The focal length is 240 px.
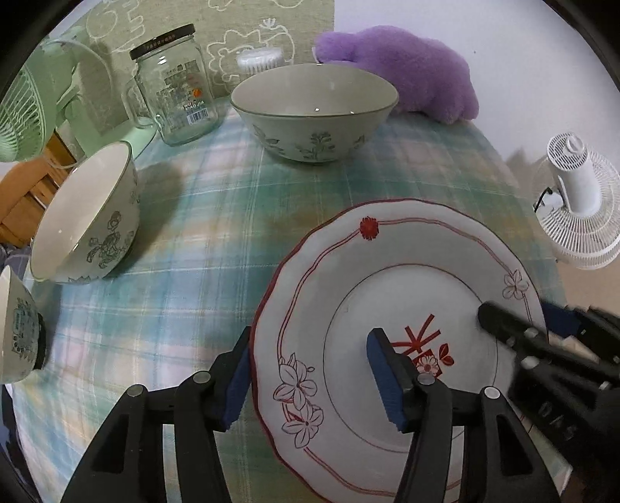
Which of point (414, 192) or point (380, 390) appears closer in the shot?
point (380, 390)

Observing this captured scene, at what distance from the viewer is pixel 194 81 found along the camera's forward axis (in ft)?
0.521

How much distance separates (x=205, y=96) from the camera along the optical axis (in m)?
0.182

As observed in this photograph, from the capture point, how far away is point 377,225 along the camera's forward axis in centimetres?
12.8

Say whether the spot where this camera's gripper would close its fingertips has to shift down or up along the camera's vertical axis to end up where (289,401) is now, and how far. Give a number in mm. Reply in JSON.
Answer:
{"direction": "down", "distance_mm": 21}

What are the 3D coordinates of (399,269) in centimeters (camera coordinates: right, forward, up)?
(5.2, 13.7, 0.1)

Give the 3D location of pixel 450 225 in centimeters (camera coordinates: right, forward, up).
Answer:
(8.5, 12.8, 2.7)

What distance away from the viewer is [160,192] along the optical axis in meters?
0.185

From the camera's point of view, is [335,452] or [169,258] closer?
[335,452]

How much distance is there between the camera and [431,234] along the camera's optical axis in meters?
0.131

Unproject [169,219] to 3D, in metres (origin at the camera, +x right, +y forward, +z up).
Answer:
(-0.118, 0.169, 0.042)

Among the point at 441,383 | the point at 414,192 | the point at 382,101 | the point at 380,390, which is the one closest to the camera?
the point at 441,383

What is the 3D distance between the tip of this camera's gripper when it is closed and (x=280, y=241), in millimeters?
64

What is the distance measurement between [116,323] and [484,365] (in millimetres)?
256

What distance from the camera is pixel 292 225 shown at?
6.39 inches

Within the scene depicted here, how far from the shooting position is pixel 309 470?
0.072m

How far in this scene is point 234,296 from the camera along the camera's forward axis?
14.1cm

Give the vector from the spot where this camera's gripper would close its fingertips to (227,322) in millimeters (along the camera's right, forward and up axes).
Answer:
(-50, 3, 3)

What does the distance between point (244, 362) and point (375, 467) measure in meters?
0.081

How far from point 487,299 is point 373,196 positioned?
11.2 cm

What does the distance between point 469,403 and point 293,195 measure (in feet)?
0.555

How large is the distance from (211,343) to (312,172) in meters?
0.149

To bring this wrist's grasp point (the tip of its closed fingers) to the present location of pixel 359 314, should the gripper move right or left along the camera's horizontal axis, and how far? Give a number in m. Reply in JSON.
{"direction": "right", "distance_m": 0.026}

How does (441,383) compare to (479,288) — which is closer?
(441,383)

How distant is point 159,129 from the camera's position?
0.195m

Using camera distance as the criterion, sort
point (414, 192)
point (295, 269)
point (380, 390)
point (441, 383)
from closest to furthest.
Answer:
1. point (441, 383)
2. point (380, 390)
3. point (295, 269)
4. point (414, 192)

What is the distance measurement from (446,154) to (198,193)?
0.811 feet
